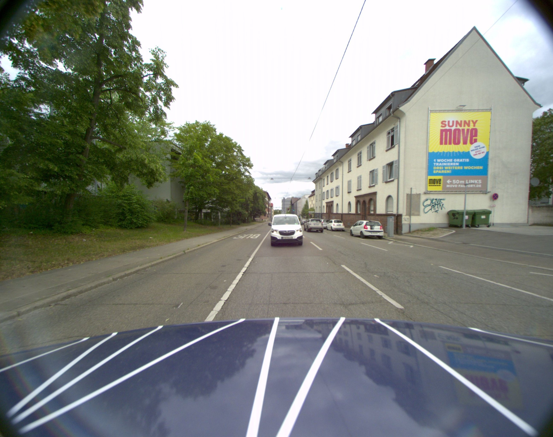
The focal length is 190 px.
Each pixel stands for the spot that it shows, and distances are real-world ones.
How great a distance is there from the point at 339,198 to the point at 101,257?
1263 inches

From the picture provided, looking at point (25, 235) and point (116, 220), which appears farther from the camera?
point (116, 220)

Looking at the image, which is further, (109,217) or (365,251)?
(109,217)

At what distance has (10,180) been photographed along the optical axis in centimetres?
558

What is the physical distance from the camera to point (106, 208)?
11163mm

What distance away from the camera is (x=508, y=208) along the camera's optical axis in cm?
1628

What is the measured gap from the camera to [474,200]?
53.4 feet

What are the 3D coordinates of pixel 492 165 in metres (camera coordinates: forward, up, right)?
(16.10, 4.60, 17.79)

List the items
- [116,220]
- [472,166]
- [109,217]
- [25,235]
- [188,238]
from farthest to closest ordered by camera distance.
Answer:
[472,166] > [188,238] > [116,220] > [109,217] > [25,235]

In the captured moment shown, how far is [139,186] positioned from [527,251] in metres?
30.9

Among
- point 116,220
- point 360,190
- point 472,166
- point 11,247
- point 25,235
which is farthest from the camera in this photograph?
point 360,190

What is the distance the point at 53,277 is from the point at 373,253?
1147 cm

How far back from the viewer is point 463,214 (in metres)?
15.2

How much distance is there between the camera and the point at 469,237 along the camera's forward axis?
12726 mm

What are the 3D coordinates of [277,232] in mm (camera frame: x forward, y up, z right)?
(11283, -712, -22)

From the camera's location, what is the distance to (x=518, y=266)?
281 inches

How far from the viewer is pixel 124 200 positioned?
12321mm

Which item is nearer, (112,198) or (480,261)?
(480,261)

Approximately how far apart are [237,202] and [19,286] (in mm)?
26789

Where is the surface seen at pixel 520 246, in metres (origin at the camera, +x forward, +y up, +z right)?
(9.90, -1.33, 12.37)

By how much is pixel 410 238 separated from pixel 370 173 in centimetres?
980

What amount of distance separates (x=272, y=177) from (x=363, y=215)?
1445 cm

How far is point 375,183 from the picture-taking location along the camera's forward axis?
79.6 feet
